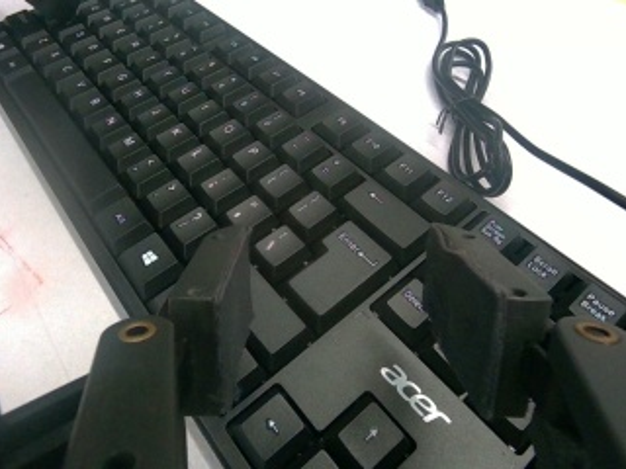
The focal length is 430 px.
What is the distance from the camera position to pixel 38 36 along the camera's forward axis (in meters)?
0.240

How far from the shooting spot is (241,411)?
0.121 meters

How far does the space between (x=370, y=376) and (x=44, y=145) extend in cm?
17.5

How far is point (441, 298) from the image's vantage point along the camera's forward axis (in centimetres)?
9.3

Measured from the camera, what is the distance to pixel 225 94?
20.0 cm

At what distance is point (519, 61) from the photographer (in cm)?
25.4

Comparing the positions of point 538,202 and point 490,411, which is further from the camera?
point 538,202

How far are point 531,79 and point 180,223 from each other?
0.692 ft

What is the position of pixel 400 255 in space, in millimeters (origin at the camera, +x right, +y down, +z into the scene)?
(30, 7, 148)

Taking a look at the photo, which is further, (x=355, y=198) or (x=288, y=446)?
(x=355, y=198)

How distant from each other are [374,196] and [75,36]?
202 millimetres

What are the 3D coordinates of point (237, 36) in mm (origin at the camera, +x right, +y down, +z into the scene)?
(-42, -110, 234)

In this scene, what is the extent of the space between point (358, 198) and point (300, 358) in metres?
0.064

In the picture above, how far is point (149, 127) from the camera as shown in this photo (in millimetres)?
189

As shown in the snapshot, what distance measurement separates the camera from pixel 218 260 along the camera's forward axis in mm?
85

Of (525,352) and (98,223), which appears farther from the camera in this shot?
(98,223)

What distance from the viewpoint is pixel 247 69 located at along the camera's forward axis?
21.2cm
